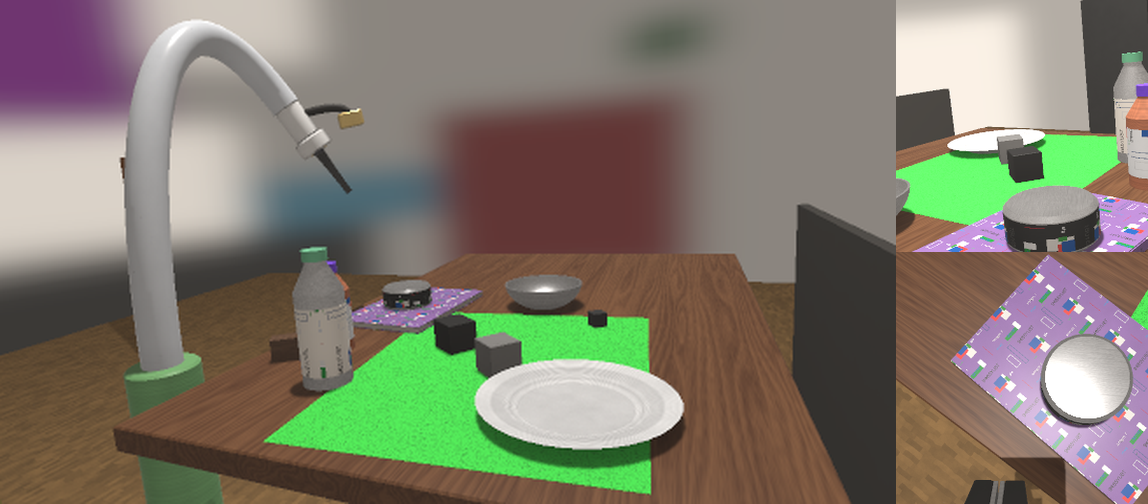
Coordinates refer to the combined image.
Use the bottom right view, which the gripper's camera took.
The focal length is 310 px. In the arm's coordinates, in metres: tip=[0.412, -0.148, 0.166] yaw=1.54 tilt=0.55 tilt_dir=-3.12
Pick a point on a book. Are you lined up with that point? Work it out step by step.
Book: at (1116, 441)
Spot straight below the gripper: (1025, 462)
Error right in the image ≈ 0.090 m
Error up in the image ≈ 0.023 m
Image right, in the arm's axes = (cos(yaw), sin(yaw)) = (cos(1.54), sin(1.54)) = (0.031, 1.000)
Image up, in the arm's axes = (-sin(yaw), cos(yaw)) = (-1.000, 0.031)
Move = error right * image right + error up * image up = 0.090 * (0.031, 1.000) + 0.023 * (-1.000, 0.031) = (-0.020, 0.091) m
Goal = tip + move = (0.412, -0.148) + (-0.020, 0.091) = (0.392, -0.057) m
Distance to move = sqrt((-0.020)^2 + 0.091^2) = 0.093 m
Lined up (within 0.02 m)? 0.093 >= 0.02, so no
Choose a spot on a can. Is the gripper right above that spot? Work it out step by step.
Can: at (1086, 379)
Spot straight below the gripper: (1025, 462)
Error right in the image ≈ 0.056 m
Error up in the image ≈ 0.077 m
Image right, in the arm's axes = (cos(yaw), sin(yaw)) = (cos(1.54), sin(1.54)) = (0.031, 1.000)
Image up, in the arm's axes = (-sin(yaw), cos(yaw)) = (-1.000, 0.031)
Move = error right * image right + error up * image up = 0.056 * (0.031, 1.000) + 0.077 * (-1.000, 0.031) = (-0.075, 0.058) m
Goal = tip + move = (0.412, -0.148) + (-0.075, 0.058) = (0.337, -0.090) m
Distance to move = sqrt((-0.075)^2 + 0.058^2) = 0.095 m
Lined up (within 0.02 m)? 0.095 >= 0.02, so no
